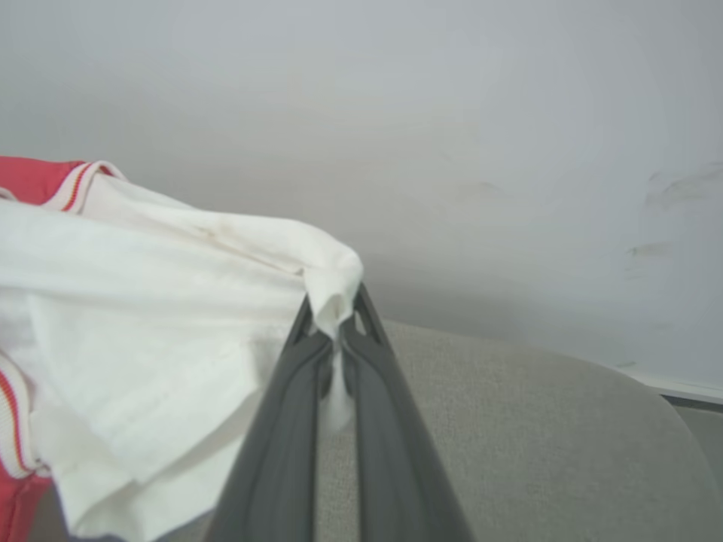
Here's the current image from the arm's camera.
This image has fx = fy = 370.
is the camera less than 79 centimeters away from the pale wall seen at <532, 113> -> yes
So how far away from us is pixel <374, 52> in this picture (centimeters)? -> 31.1 centimeters
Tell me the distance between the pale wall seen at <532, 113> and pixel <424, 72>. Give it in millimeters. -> 107 millimeters
